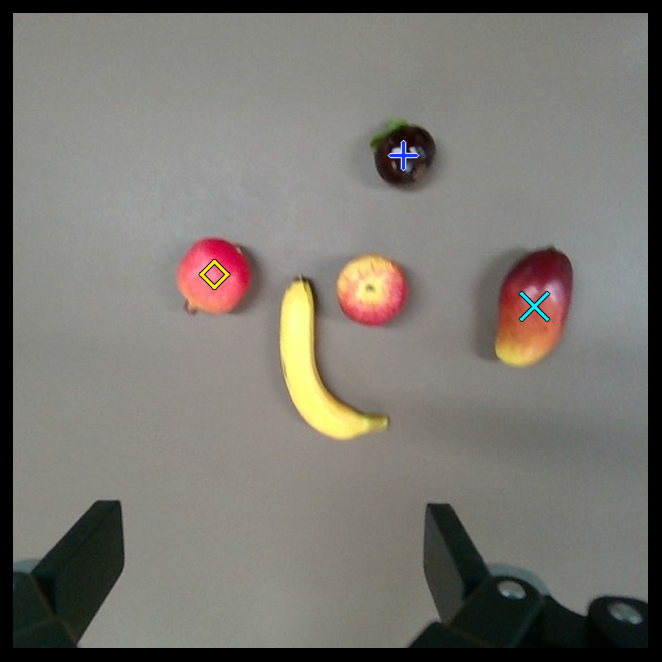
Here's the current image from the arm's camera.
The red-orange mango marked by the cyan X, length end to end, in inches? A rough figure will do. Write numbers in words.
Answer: five inches
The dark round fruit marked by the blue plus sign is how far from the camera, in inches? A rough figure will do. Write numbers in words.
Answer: twenty inches
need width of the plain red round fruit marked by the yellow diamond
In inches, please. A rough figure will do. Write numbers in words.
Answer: three inches
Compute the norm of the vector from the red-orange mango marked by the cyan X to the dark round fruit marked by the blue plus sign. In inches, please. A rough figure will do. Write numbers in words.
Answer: eight inches
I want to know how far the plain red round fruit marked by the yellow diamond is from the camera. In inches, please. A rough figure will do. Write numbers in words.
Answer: twenty-one inches
